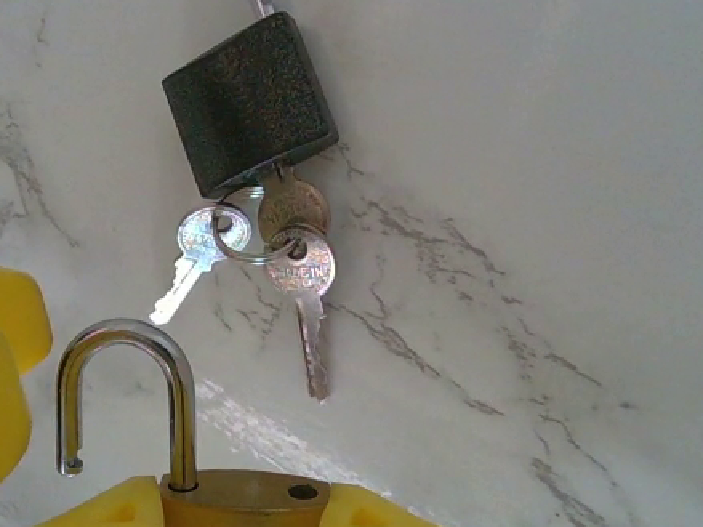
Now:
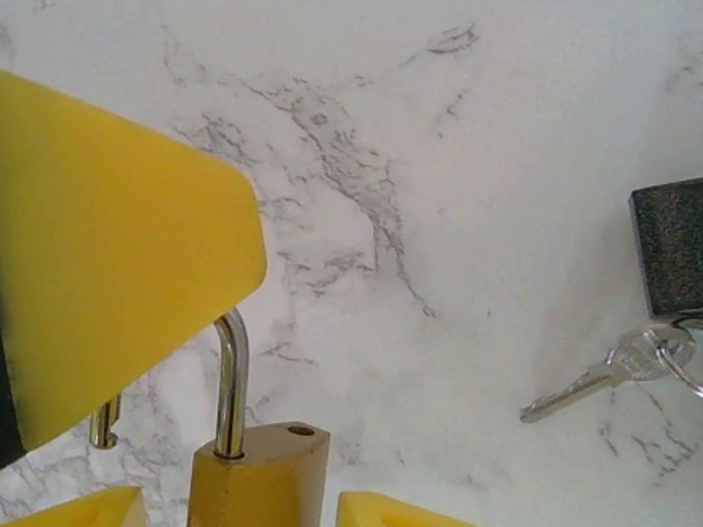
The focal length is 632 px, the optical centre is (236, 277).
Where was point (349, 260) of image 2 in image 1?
[6, 211]
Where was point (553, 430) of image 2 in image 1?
[183, 322]
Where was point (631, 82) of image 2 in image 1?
out of view
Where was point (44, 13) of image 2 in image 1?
out of view
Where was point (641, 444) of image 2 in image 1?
[244, 315]
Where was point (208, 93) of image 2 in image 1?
out of view
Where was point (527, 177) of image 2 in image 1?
[109, 86]
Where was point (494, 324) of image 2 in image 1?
[120, 238]
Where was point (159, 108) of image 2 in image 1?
out of view
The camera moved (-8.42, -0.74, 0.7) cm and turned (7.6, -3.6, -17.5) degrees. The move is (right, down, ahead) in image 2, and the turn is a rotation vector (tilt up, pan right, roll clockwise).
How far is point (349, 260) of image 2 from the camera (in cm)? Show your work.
In image 1: (6, 211)
Lens distortion: small
Without the rotation = (6, 211) rotated by (-7.6, 3.6, 17.5) degrees = (69, 236)
Disparity in x = 69 − 349 = -280 px
Pixels from centre = 69 − 236 = -167 px
Depth = (focal length × move right − pixels from centre × move ahead) ÷ disparity = (632 × (-8.42) − (-167) × 0.7) ÷ (-280) = (-5321.44 − (-116.9)) ÷ (-280) = -5204.54 ÷ (-280) = 18.6 cm
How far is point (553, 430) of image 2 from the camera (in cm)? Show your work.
In image 1: (183, 322)
Lens distortion: small
Without the rotation = (183, 322) rotated by (-7.6, 3.6, 17.5) degrees = (198, 394)
Disparity in x = 198 − 553 = -355 px
Pixels from centre = 198 − 236 = -38 px
Depth = (focal length × move right − pixels from centre × move ahead) ÷ disparity = (632 × (-8.42) − (-38) × 0.7) ÷ (-355) = (-5321.44 − (-26.6)) ÷ (-355) = -5294.84 ÷ (-355) = 14.9 cm
